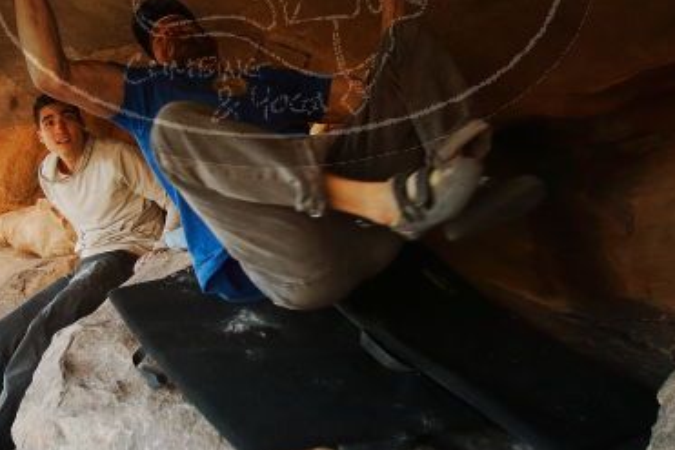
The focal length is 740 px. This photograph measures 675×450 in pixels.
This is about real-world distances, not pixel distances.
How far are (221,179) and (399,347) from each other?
75cm

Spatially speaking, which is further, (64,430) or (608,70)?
(608,70)

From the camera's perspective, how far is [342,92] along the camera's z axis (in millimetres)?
2179

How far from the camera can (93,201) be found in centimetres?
354

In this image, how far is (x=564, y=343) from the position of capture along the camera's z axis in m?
2.46

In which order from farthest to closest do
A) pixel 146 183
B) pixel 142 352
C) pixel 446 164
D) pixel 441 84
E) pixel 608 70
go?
pixel 146 183
pixel 608 70
pixel 142 352
pixel 441 84
pixel 446 164

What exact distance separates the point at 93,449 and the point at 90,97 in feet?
3.14

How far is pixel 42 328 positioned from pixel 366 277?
1616mm

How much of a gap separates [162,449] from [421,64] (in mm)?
1181

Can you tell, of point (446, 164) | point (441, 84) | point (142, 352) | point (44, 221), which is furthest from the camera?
point (44, 221)

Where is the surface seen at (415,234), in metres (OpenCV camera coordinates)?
(0.17, 0.02, 1.71)

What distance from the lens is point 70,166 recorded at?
3505 mm

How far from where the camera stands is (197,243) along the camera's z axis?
2467 mm

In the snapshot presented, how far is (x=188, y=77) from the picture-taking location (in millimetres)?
2300

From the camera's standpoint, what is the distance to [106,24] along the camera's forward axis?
9.85ft

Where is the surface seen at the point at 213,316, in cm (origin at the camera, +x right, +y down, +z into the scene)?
(-40, 28, 237)

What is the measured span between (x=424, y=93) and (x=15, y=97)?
104 inches

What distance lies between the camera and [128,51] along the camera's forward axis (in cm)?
323

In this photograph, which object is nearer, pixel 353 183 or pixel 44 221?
pixel 353 183

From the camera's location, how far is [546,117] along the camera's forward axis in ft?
11.1

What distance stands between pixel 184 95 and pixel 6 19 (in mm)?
587

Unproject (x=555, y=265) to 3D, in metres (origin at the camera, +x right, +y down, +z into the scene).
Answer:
(0.85, 0.15, 3.04)

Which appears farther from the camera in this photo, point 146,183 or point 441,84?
point 146,183
